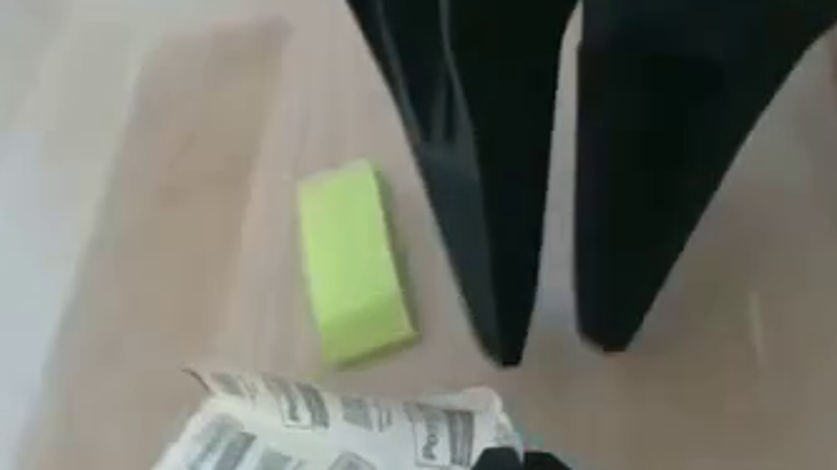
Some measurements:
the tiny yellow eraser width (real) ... 22 millimetres
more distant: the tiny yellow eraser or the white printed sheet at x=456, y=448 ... the tiny yellow eraser
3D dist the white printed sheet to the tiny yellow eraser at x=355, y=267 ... 54 millimetres
